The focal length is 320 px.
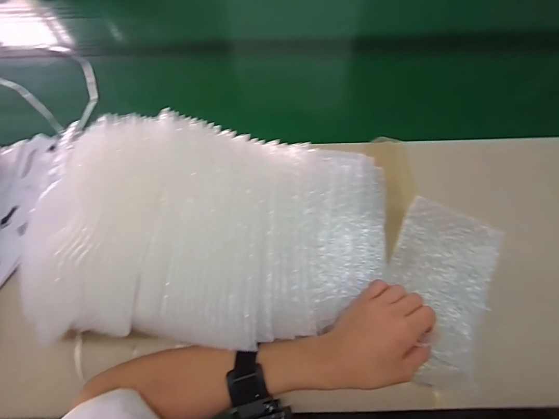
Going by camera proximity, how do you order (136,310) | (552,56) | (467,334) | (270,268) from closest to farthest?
(136,310)
(270,268)
(467,334)
(552,56)

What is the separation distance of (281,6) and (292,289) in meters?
0.81

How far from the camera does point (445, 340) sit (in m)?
0.36

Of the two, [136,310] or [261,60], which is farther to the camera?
[261,60]

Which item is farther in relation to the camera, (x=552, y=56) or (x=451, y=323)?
(x=552, y=56)

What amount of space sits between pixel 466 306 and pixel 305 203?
0.22 meters

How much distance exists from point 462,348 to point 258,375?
226 mm

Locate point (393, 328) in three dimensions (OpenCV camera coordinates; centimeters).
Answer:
(11.1, 11.7, 31.5)

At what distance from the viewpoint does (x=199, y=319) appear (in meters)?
0.29

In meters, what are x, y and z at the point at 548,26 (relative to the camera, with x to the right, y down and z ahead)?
(0.622, -0.424, 0.744)

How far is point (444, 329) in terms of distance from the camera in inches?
14.23

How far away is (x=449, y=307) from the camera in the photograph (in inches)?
14.60

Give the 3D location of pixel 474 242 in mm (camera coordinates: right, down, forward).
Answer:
(235, 40, 390)

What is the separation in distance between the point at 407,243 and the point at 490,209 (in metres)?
0.21

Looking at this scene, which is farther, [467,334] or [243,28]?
[243,28]

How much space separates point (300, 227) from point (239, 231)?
0.223 feet

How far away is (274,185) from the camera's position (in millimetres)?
356

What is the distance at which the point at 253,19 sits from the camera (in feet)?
2.85

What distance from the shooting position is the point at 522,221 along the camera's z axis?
49.0cm

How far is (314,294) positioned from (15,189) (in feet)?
1.41

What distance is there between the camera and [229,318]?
0.29 metres

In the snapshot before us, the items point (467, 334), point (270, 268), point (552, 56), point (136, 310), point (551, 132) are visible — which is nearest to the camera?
point (136, 310)

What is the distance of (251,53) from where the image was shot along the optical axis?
0.92 meters
